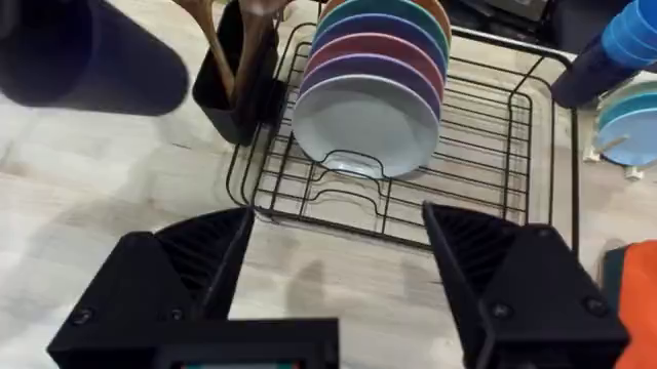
What does the white plate at <361, 114> measure across? about 6.7 in
Looking at this photo, what's the depth of the white plate at <361, 114>? about 17.6 in
